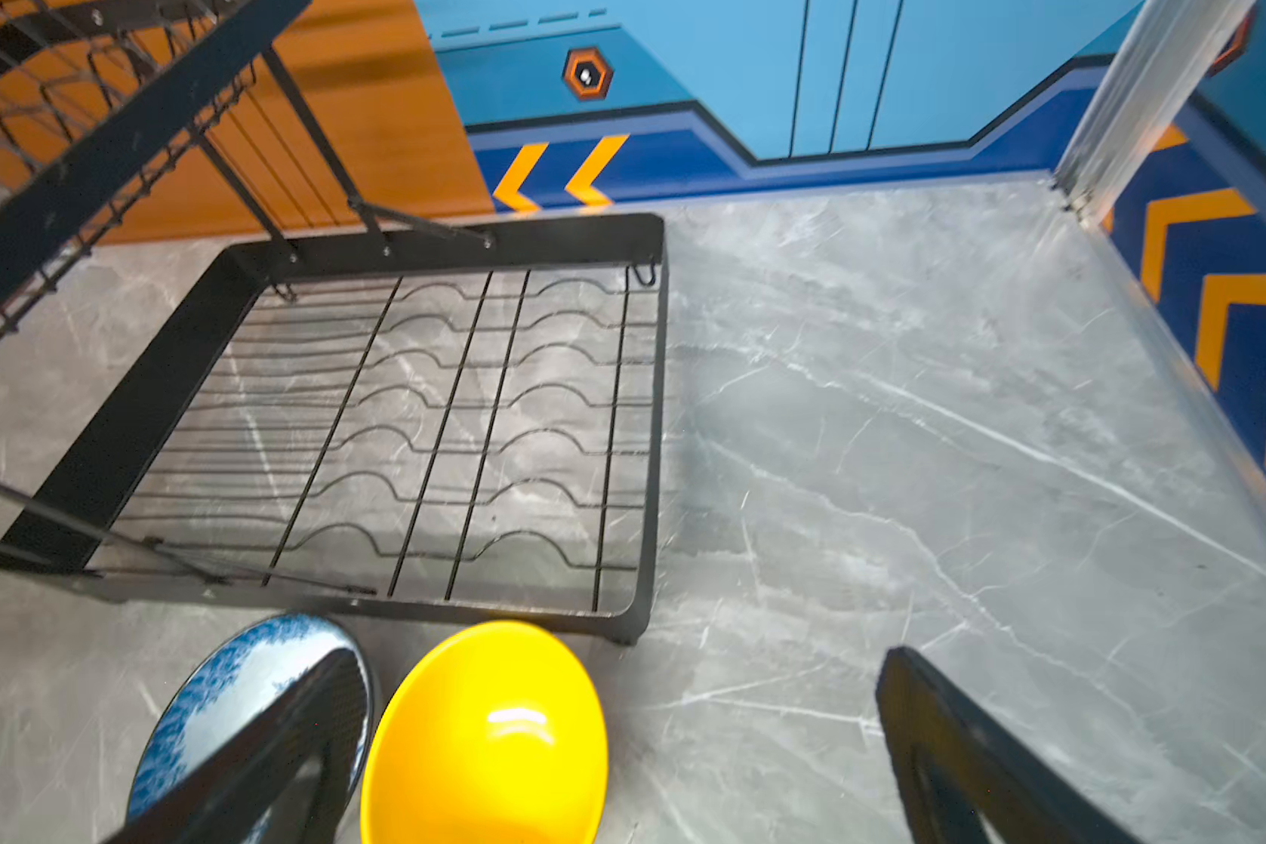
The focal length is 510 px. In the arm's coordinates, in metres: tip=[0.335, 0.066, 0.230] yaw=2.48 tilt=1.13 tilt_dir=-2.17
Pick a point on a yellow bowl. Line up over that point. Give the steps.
Yellow bowl: at (487, 736)
Going straight down, the gripper lands at: (686, 754)
Error right in the image ~ -0.102 m
Error up in the image ~ 0.008 m
Image right, in the arm's axes = (cos(yaw), sin(yaw)) = (cos(2.48), sin(2.48)) = (-0.789, 0.614)
Image up, in the arm's axes = (-sin(yaw), cos(yaw)) = (-0.614, -0.789)
Move = error right * image right + error up * image up = -0.102 * (-0.789, 0.614) + 0.008 * (-0.614, -0.789) = (0.076, -0.069) m
Target = tip + move = (0.335, 0.066) + (0.076, -0.069) = (0.411, -0.003) m
Length of the move = sqrt(0.076**2 + (-0.069)**2) = 0.103 m
Already lined up (within 0.02 m)? 0.103 >= 0.02, so no
